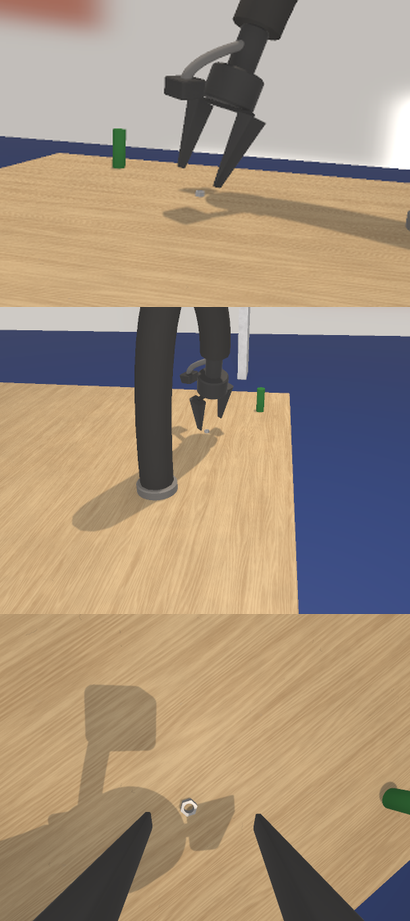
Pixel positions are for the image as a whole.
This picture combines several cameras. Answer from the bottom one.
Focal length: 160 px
Query: How far is pixel (243, 706) from where the picture was taken? [centimetres] Digits only.
Result: 14.2
Query: What's the camera's distance to the nut at pixel (190, 811)? [centimetres] Digits only.
Result: 14.1
Query: Please compute the straight-line distance between pixel (406, 627) and the nut at pixel (190, 811). [centimetres] Digits only.
Result: 27.5
Query: Estimate depth: pixel (398, 750). [centimetres] Digits only.
Result: 17.7
Query: How far away from the viewer does pixel (317, 629) sit? [centimetres] Digits only.
Result: 14.6
Query: Checking: how far is pixel (398, 750) from pixel (85, 636)? [centimetres] Digits only.
Result: 31.1
Query: How far away from the viewer does pixel (111, 748) sit? [centimetres] Digits only.
Result: 12.7
Query: Could you tell me how far apart pixel (111, 748) and pixel (317, 629) really are? [centimetres] Digits only.
Result: 20.4
